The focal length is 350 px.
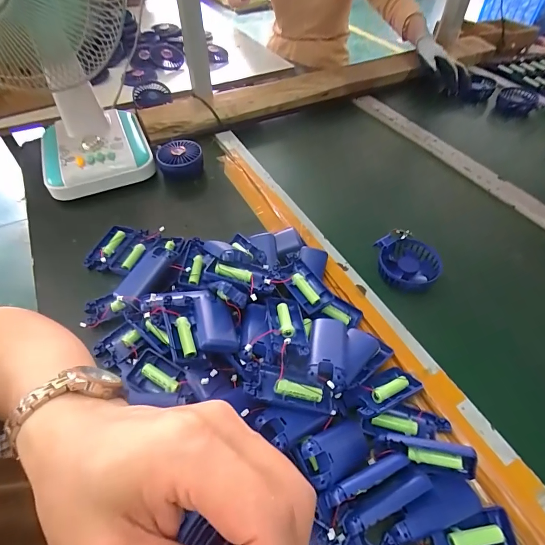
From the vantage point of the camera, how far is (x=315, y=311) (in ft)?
1.463

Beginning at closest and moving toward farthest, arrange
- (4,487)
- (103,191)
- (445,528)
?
1. (4,487)
2. (445,528)
3. (103,191)

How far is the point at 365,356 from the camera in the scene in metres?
0.423

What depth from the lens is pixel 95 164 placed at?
61.1 cm

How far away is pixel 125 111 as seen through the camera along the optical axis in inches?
29.12

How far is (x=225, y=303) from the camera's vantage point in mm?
435

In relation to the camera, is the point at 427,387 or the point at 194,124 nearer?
the point at 427,387

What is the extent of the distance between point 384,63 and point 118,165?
724mm

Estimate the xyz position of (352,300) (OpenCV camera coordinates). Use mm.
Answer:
(110, 38, 479)

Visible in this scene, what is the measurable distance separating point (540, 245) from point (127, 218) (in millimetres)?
740

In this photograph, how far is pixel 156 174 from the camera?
65.5cm

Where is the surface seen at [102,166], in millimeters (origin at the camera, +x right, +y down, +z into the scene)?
(-301, -188, 613)

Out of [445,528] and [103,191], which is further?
[103,191]

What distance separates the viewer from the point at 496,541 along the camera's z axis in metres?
0.326

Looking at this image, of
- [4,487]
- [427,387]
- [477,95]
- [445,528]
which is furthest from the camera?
[477,95]

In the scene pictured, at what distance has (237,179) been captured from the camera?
66.4 centimetres

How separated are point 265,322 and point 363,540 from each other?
23.1 cm

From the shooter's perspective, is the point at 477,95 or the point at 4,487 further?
the point at 477,95

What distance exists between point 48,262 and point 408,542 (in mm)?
598

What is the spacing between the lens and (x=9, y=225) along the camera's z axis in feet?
4.764

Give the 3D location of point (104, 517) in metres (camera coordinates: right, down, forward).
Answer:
(-0.057, 0.082, 0.117)

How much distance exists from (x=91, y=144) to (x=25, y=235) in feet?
3.588

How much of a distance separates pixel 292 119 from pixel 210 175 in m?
0.276
